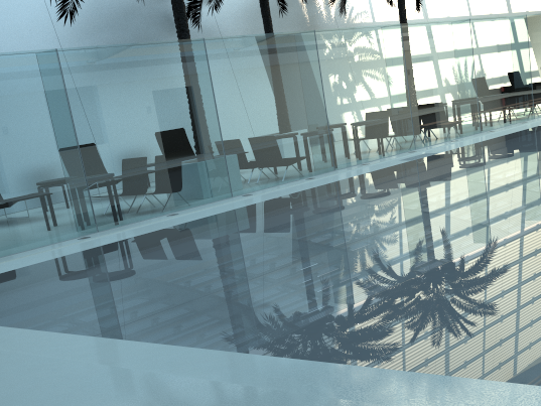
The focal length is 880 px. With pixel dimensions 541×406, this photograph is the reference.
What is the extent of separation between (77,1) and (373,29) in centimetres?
581

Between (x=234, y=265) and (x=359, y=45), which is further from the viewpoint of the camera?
(x=359, y=45)

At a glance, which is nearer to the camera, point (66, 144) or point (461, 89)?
point (66, 144)

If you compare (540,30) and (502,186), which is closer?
(502,186)

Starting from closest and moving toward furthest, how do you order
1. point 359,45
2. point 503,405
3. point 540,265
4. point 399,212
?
point 503,405 < point 540,265 < point 399,212 < point 359,45

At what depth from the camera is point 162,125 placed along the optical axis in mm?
14635

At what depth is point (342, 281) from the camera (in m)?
7.70

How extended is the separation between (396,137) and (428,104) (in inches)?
58.0

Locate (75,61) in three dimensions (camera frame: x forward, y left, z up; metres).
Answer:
(13.54, 2.79, 1.98)

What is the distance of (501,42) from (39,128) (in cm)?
1332

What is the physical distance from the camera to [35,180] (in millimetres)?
12955

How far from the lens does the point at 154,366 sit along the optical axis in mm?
5918

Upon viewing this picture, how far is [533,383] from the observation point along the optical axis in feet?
14.6

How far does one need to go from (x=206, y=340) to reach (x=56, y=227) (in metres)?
7.19

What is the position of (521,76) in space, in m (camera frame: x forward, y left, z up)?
(23.16, -6.52, 3.27)

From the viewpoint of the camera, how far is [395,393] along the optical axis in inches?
182

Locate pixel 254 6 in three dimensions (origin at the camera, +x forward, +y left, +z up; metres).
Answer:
(26.01, 0.39, 5.39)

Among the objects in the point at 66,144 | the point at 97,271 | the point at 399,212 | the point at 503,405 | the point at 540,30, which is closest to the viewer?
the point at 503,405

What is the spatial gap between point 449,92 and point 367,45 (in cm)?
314

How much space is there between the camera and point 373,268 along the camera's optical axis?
8.04 meters

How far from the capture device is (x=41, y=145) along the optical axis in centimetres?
1306

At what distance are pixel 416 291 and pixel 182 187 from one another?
8427 mm

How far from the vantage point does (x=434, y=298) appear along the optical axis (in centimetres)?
658
